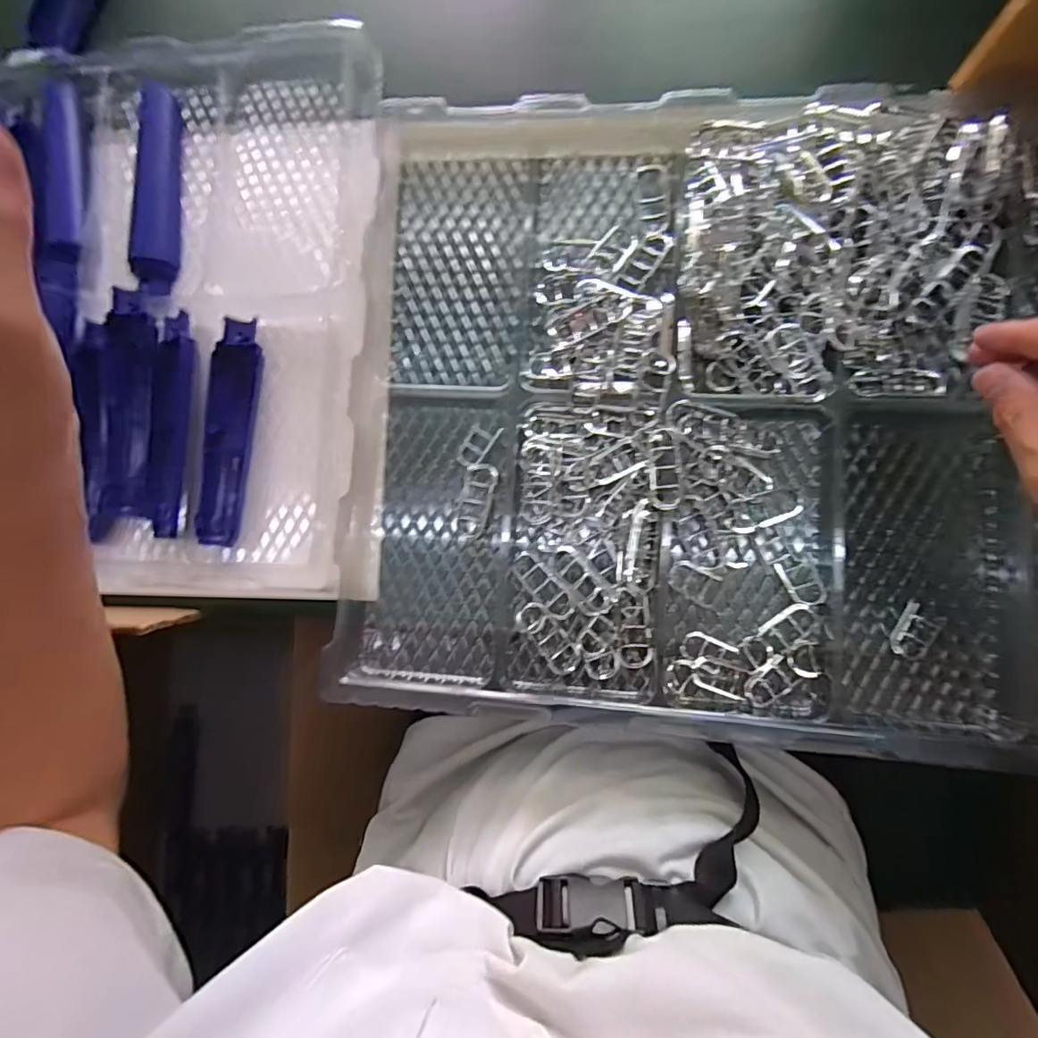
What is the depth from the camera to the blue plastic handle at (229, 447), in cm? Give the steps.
Edge pixels: (241, 321), (219, 546)
Physical size parallel to the image plane ~ 16.6 cm
Apparent size = sqrt((241 - 219)**2 + (546 - 321)**2) = 226 px
Focal length ~ 540 px
Depth = focal length * physical size / apparent size = 540 * 16.6 / 226 = 39.7 cm
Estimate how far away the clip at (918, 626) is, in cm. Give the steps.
Edge pixels: (921, 605), (892, 652)
Physical size parallel to the image plane ~ 3.5 cm
Apparent size = sqrt((921 - 892)**2 + (652 - 605)**2) = 55 px
Depth = focal length * physical size / apparent size = 540 * 3.5 / 55 = 34.4 cm
